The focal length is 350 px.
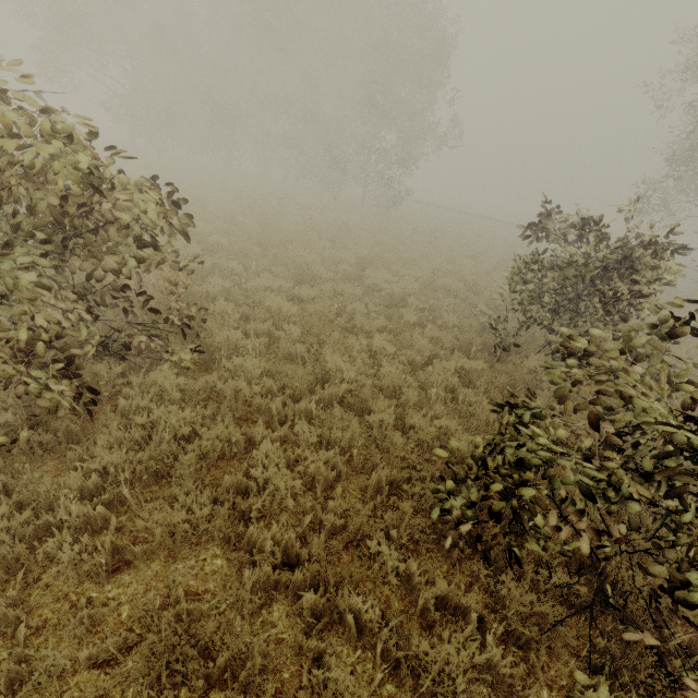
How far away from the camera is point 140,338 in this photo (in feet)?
16.9

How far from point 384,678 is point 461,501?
151 cm

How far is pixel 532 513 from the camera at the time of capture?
2.80 m

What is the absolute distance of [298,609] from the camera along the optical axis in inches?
116

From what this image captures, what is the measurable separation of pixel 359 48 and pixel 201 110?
1052 centimetres

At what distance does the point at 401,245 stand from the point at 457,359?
9.64 m

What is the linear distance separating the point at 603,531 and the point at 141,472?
432cm

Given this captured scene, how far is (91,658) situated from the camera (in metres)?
2.53

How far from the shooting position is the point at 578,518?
109 inches

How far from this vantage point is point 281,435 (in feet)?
15.3

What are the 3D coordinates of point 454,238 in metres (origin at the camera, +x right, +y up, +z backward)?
(5.91, 6.21, -19.59)

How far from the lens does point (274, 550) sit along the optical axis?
3.25 metres

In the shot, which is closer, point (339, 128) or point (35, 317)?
point (35, 317)

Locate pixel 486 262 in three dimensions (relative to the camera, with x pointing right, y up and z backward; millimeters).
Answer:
(6198, 3895, -15680)

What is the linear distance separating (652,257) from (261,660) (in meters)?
7.81

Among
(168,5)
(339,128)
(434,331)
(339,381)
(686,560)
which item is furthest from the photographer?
(168,5)

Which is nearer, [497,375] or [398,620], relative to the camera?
[398,620]

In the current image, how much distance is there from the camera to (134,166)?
2014 centimetres

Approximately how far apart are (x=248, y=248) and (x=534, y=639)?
1086 cm

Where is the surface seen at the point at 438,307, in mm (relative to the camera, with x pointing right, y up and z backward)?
(2312, 1079, -8969)

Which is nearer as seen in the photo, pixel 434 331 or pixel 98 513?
pixel 98 513

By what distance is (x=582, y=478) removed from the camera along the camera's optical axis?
7.93 feet

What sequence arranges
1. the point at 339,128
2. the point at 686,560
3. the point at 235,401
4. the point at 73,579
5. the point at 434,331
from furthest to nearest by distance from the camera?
the point at 339,128
the point at 434,331
the point at 235,401
the point at 73,579
the point at 686,560
